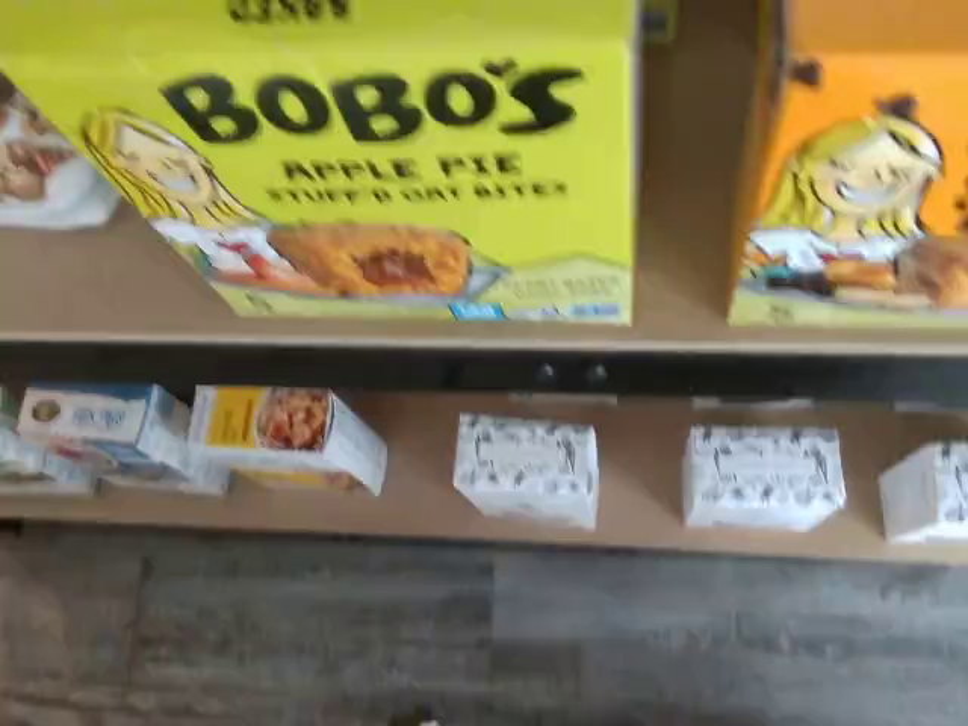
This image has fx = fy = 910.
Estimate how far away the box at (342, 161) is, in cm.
26.0
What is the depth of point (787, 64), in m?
0.200
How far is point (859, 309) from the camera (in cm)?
30.7
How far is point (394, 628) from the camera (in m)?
1.044
